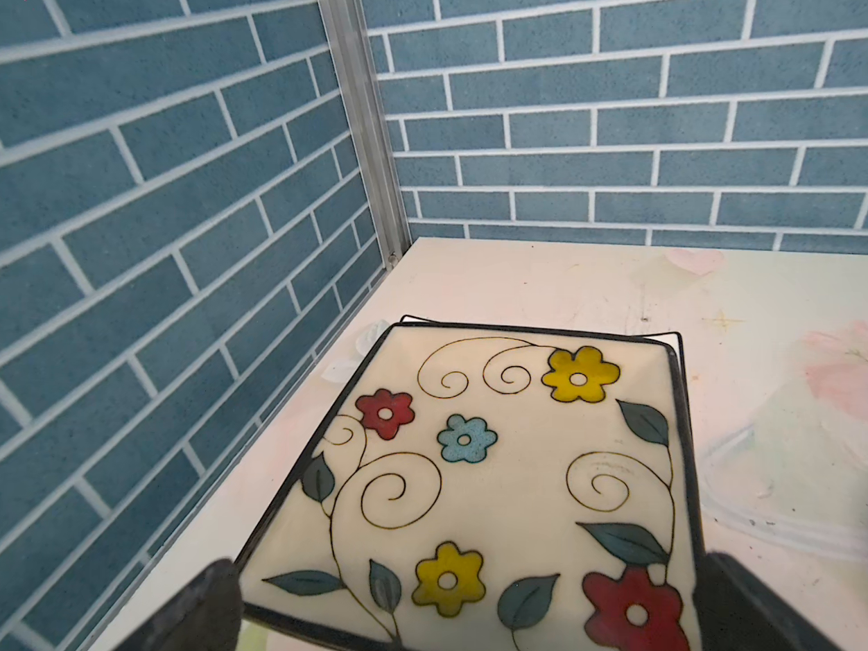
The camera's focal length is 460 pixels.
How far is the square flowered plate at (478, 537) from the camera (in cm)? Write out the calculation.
Actual size ≈ 22.3 cm
Opposite edges: (274, 499), (697, 504)
Apparent size = √((697 − 274)² + (504 − 499)²) = 423 px
Distance = focal length × actual size / apparent size = 460 × 22.3 / 423 = 24.3 cm
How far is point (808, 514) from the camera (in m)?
0.258
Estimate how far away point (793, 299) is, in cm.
39.6
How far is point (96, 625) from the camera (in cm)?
30.8
